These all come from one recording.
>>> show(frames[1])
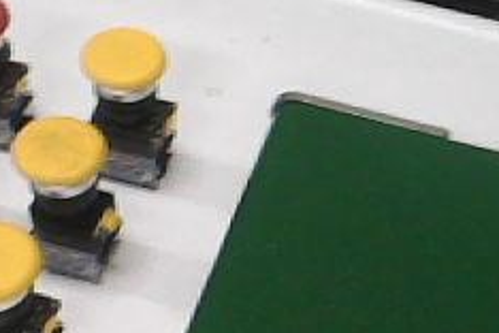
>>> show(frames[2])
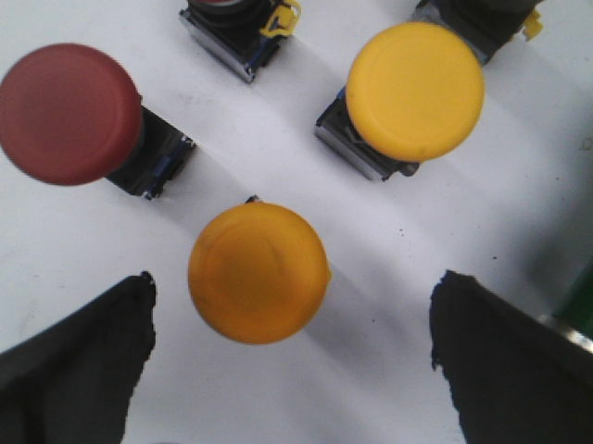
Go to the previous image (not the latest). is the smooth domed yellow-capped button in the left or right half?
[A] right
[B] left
[B] left
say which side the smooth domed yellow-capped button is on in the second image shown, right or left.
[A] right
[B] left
[A] right
